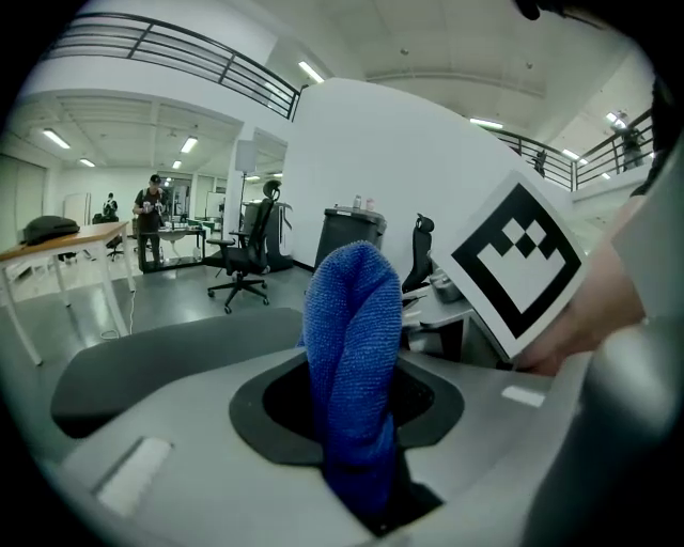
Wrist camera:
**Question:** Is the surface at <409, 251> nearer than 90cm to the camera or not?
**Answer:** No

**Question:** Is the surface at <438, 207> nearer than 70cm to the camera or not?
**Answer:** No

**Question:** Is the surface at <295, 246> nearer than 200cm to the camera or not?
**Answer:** No

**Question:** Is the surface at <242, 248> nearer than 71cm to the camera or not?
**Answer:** No

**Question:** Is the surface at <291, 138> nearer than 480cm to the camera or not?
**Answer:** Yes

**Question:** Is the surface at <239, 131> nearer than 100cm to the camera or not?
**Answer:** No

